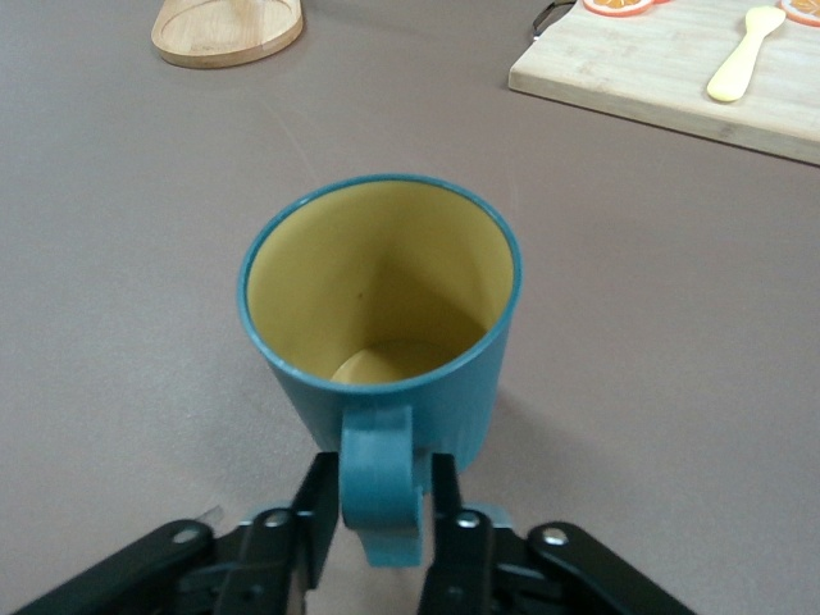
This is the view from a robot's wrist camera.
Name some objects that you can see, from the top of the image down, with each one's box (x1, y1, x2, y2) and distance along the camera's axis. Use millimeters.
wooden cutting board: [509, 0, 820, 165], 358 mm
wooden tray: [151, 0, 302, 68], 444 mm
yellow spoon: [707, 6, 787, 102], 334 mm

